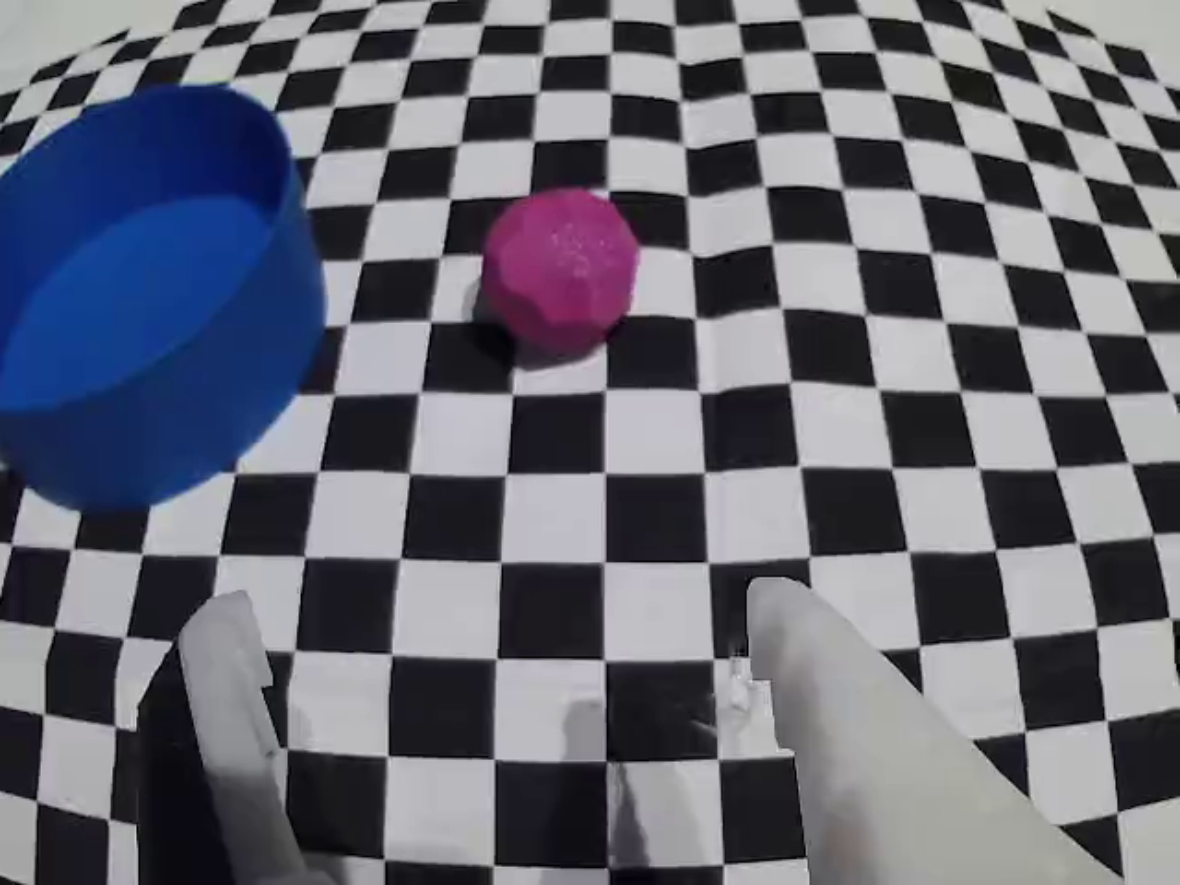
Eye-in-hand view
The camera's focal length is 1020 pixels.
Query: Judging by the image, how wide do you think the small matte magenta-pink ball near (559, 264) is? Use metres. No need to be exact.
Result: 0.03
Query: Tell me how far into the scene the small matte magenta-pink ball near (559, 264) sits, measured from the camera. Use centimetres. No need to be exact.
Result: 20
